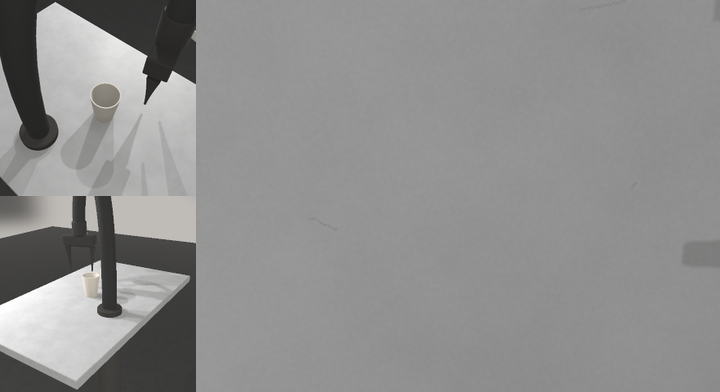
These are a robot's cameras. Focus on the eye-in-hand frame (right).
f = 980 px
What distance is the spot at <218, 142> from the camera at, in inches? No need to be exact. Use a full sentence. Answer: Seen from the camera, the spot at <218, 142> lies at a depth of 7 inches.
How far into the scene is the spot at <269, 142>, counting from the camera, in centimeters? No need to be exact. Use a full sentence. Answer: The spot at <269, 142> has a depth from the camera of 18 centimeters.
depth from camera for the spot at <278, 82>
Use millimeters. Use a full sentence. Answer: Along the camera's viewing axis, the spot at <278, 82> is 178 millimeters out.
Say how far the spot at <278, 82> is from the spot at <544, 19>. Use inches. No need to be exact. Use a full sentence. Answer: The distance from the spot at <278, 82> to the spot at <544, 19> is 2 inches.
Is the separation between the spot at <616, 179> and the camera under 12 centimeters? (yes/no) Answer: No
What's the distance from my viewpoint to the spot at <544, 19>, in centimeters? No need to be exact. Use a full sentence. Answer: From where the picture was taken, the spot at <544, 19> is about 17 centimeters away.
